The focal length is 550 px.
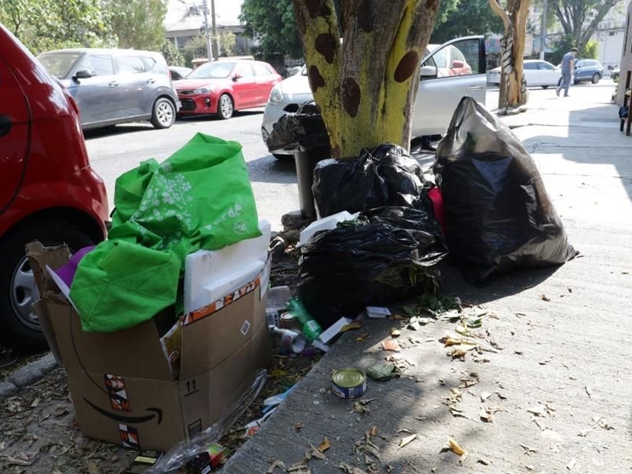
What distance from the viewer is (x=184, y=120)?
1425 cm

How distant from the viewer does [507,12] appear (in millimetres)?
14364

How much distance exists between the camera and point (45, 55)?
435 inches

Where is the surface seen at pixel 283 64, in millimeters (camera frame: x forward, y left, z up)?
(33046, 1966, 10455)

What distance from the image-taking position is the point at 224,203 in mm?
2258

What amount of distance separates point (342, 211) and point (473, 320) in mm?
1070

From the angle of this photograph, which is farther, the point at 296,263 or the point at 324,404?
the point at 296,263

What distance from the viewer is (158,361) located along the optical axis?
2.11 m

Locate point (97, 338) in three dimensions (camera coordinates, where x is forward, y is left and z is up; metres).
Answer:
(2.17, 0.86, -0.40)

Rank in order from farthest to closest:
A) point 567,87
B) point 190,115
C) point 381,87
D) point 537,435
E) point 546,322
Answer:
point 567,87
point 190,115
point 381,87
point 546,322
point 537,435

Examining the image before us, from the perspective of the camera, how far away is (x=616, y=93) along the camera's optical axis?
17591 millimetres

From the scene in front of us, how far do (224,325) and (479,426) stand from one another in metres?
1.10

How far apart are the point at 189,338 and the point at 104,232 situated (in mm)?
1557

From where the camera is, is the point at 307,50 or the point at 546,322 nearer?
the point at 546,322

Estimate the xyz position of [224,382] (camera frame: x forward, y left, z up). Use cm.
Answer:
(235, 39, -62)

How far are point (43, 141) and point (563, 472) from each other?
9.37ft

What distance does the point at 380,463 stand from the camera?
6.48 feet

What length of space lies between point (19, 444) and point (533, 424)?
2194 mm

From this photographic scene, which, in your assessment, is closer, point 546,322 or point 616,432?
point 616,432

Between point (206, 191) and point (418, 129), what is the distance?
682 cm

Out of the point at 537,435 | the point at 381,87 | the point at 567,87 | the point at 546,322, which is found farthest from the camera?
the point at 567,87

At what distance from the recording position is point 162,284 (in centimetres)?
202

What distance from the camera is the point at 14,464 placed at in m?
2.31
